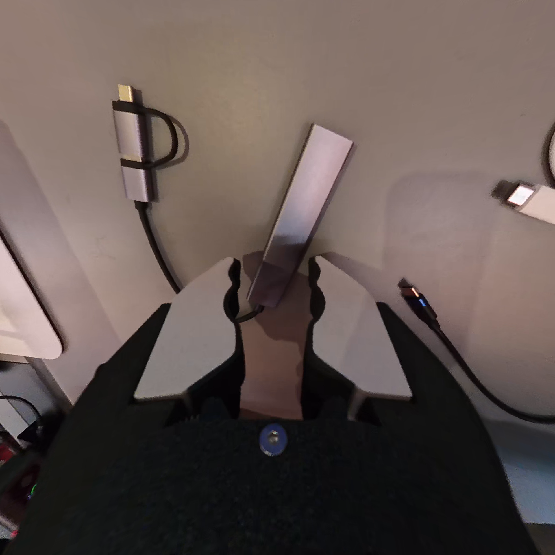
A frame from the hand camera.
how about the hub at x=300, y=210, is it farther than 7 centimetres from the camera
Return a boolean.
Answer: True
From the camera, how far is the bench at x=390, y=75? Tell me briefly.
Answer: Close to 10.1 centimetres.
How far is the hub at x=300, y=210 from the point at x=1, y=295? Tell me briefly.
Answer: About 28.3 centimetres.
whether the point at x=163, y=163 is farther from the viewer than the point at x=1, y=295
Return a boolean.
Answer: False
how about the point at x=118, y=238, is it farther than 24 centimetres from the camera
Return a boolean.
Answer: False
